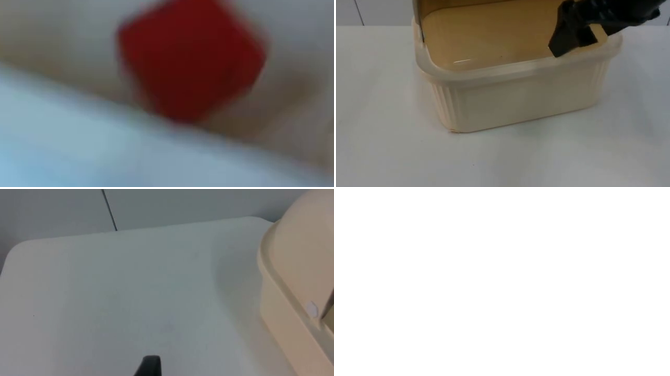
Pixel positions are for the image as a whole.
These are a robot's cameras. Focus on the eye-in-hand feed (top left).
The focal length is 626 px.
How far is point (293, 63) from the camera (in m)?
0.320
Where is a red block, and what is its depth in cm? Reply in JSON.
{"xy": [191, 51], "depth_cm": 28.4}
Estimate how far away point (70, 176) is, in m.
0.323
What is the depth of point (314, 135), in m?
0.312
